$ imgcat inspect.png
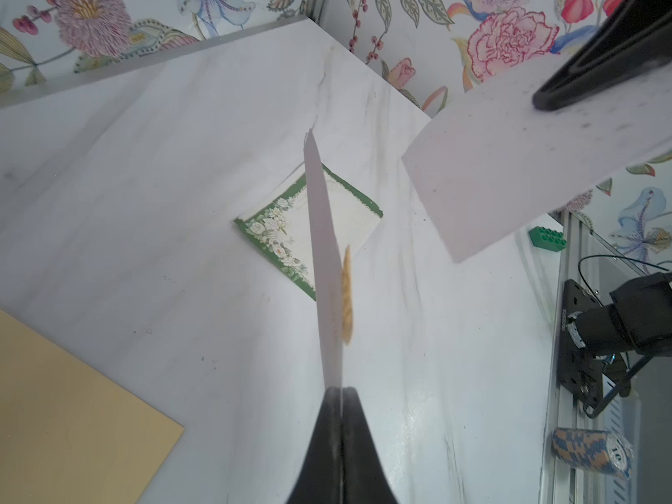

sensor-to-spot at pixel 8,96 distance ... 32.6 cm.
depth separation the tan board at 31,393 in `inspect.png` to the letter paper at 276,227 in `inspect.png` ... 13.3 cm.
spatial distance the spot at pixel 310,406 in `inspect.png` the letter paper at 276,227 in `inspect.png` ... 19.0 cm.
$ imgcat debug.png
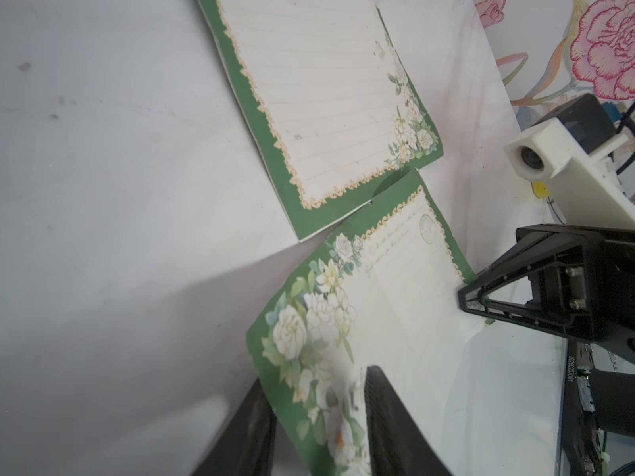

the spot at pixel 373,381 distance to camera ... 8.6 cm.
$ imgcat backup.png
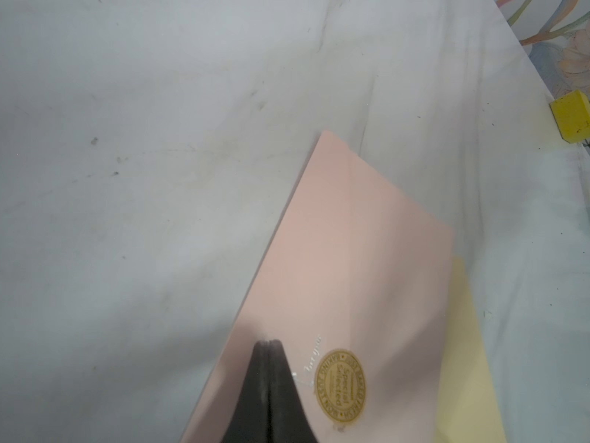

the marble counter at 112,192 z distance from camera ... 8.5 cm.
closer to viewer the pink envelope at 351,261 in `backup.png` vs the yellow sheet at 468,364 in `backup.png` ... The pink envelope.
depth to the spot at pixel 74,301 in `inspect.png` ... 25.3 cm.
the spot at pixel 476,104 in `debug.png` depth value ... 33.8 cm.
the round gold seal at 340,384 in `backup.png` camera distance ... 11.4 cm.
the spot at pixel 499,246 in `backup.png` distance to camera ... 22.1 cm.
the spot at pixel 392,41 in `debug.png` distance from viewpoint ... 21.8 cm.
